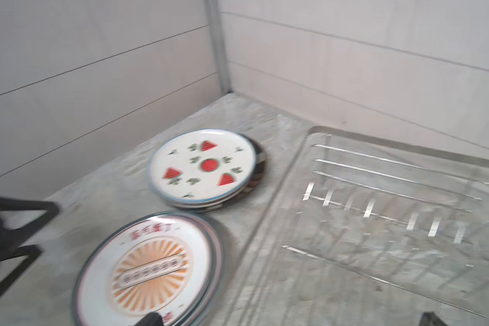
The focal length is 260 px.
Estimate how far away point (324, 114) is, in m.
0.68
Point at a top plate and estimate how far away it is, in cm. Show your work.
Pixel: (202, 165)
Edges: (148, 173), (256, 160)
Size in the image = sqrt((256 - 148)^2 + (173 - 160)^2) = 109 px
Actual size ≈ 20.6 cm
Depth = focal length * actual size / size in the image = 260 * 20.6 / 109 = 49.1 cm
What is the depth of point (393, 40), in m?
0.49
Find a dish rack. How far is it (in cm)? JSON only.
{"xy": [388, 236], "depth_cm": 43.8}
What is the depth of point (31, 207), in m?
0.29
